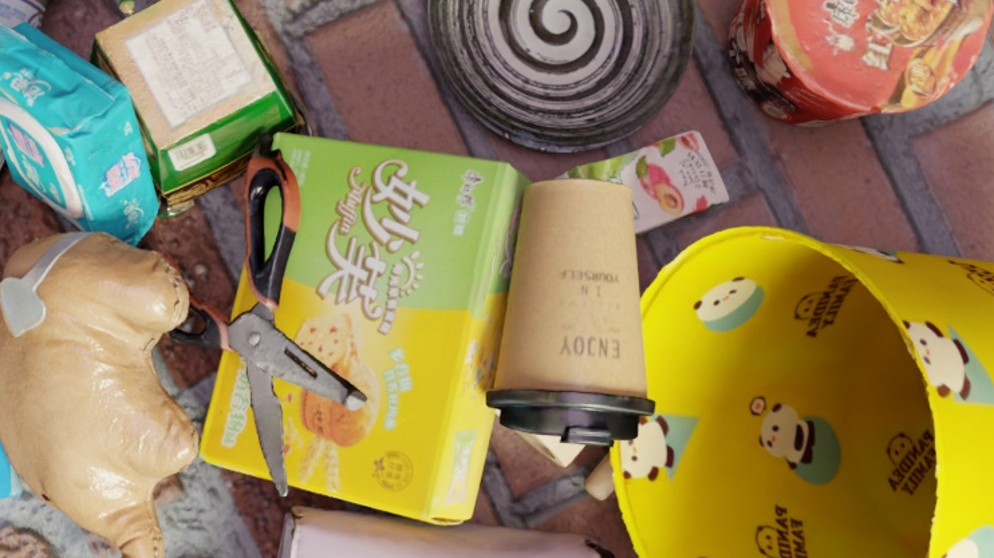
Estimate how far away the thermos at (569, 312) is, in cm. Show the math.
Edges: (611, 182), (562, 441)
Physical span across the view ~ 14.6 cm
Span in the image = sqrt((611 - 562)**2 + (441 - 182)**2) = 264 px
Focal length ~ 1230 px
Depth = focal length * physical span / span in the image = 1230 * 14.6 / 264 = 68.0 cm
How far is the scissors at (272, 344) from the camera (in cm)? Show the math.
Edges: (265, 137), (285, 494)
Physical span across the view ~ 20.9 cm
Span in the image = sqrt((285 - 265)**2 + (494 - 137)**2) = 358 px
Depth = focal length * physical span / span in the image = 1230 * 20.9 / 358 = 71.8 cm
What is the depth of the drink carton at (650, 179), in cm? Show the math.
Edges: (560, 178), (700, 133)
Physical span across the view ~ 9.2 cm
Span in the image = sqrt((700 - 560)**2 + (178 - 133)**2) = 147 px
Depth = focal length * physical span / span in the image = 1230 * 9.2 / 147 = 77.0 cm
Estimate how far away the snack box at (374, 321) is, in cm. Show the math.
Edges: (424, 150), (335, 499)
Physical span across the view ~ 21.5 cm
Span in the image = sqrt((424 - 335)**2 + (499 - 150)**2) = 360 px
Depth = focal length * physical span / span in the image = 1230 * 21.5 / 360 = 73.5 cm
